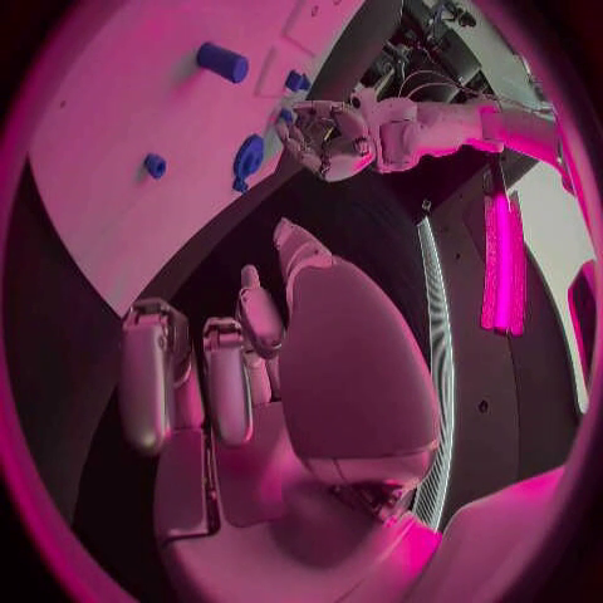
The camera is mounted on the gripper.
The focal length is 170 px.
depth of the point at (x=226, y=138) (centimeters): 16
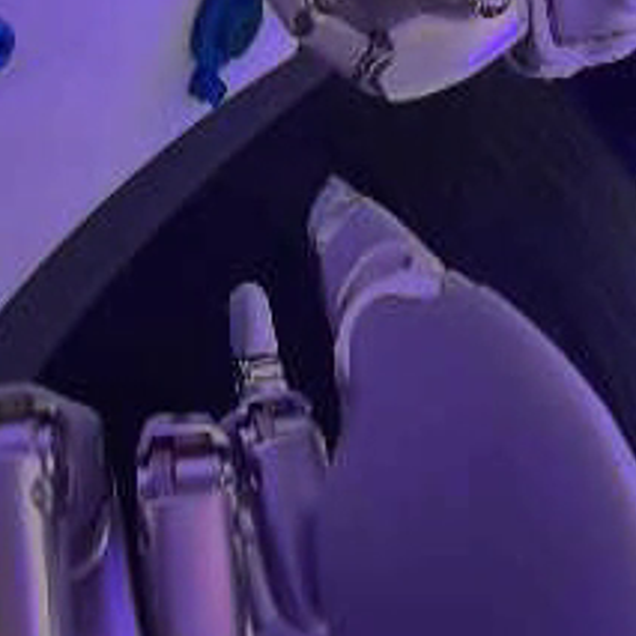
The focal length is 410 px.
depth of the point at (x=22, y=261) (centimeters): 19
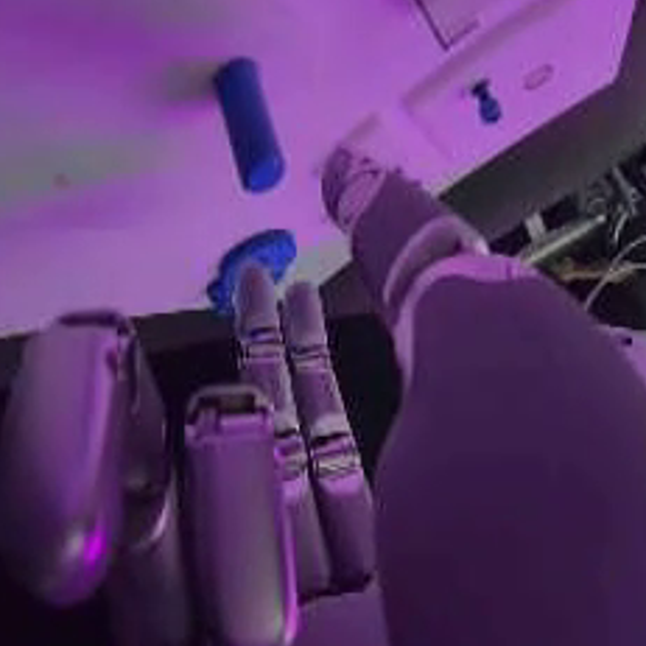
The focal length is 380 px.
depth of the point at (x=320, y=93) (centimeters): 17
